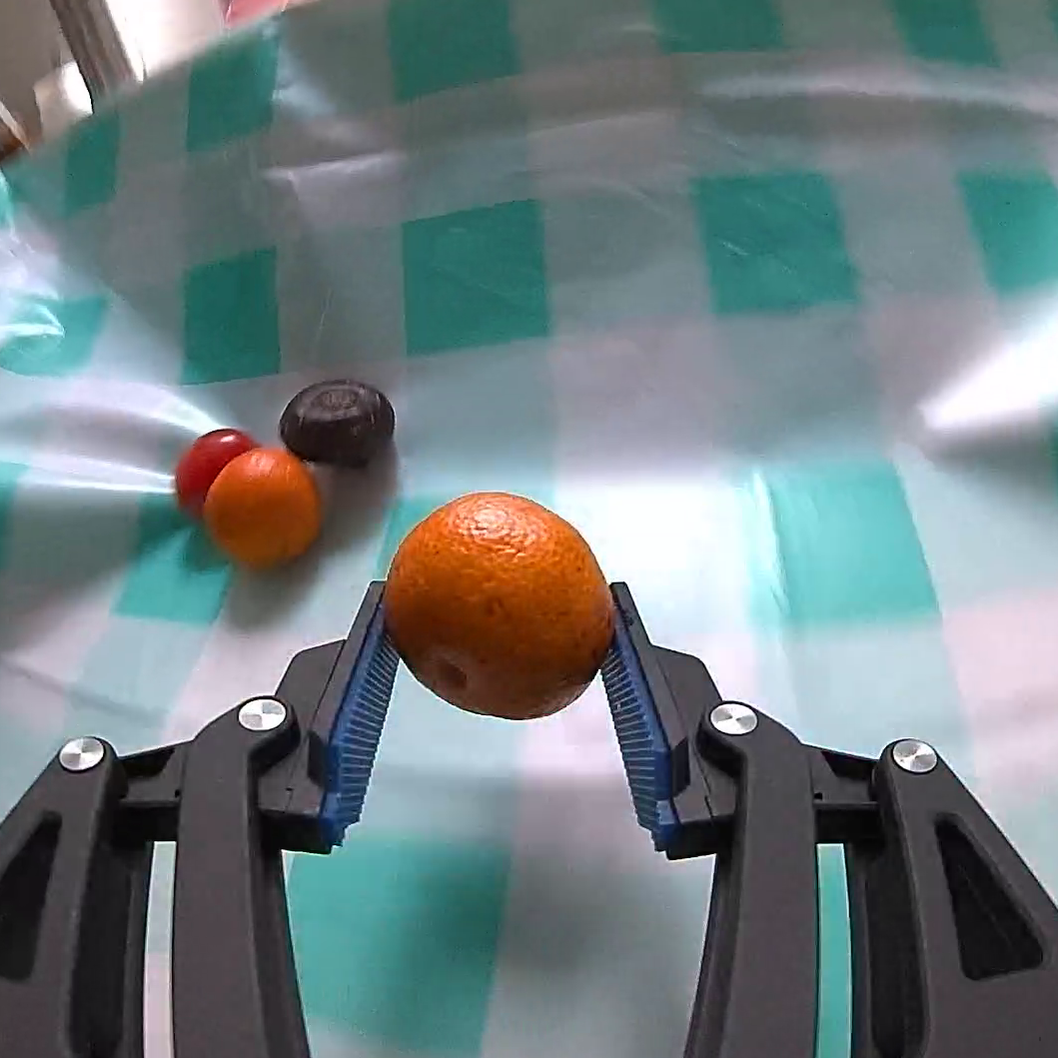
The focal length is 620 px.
Input: In a top-bottom mirrored copy of this photo, which side shows the dark wrinkled round fruit at (342, 424), left or right?
Options: right | left
Output: left
Input: Suppose a radar at the camera lens pinged once. Would the echo off the dark wrinkled round fruit at (342, 424) arrive after the echo off the small round orange fruit at (497, 599)?
Options: no | yes
Output: yes
Input: Which direction should the small round orange fruit at (497, 599) be pushed, toward the camera or away from the camera, so it ends up the same distance from the lens as the dark wrinkled round fruit at (342, 424)?
Options: away from the camera | toward the camera
Output: away from the camera
